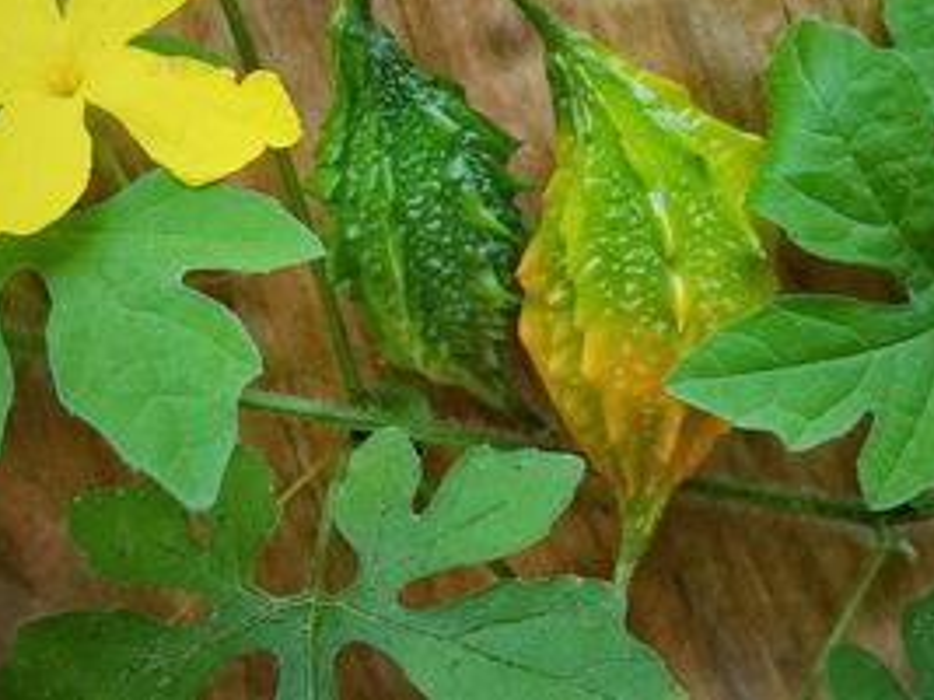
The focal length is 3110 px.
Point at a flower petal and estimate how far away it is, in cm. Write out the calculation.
Location: (194, 110)
Opposite edges: (85, 82), (299, 138)
Size in the image = sqrt((299 - 85)**2 + (138 - 82)**2) = 221 px
Physical size ~ 2.2 cm
Depth = focal length * physical size / size in the image = 3110 * 2.2 / 221 = 31.0 cm
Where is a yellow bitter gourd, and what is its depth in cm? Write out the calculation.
Location: (638, 267)
Opposite edges: (631, 64), (631, 568)
Size in the image = 568 - 64 = 504 px
Physical size ~ 5.1 cm
Depth = focal length * physical size / size in the image = 3110 * 5.1 / 504 = 31.5 cm
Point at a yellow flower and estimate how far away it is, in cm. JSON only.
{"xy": [75, 64], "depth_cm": 31.1}
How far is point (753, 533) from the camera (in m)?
0.33
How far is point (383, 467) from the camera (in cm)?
31.0
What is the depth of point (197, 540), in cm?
31.6
